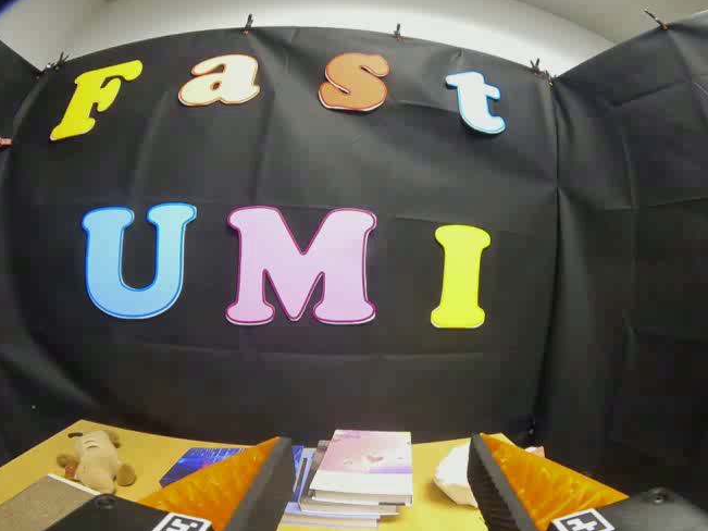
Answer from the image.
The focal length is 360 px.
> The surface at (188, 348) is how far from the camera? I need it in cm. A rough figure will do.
About 80 centimetres from the camera.
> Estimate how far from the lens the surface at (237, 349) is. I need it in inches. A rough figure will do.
I'd say 32 inches.
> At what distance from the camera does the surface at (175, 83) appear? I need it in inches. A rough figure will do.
Close to 33 inches.
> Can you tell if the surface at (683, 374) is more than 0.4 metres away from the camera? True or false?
true
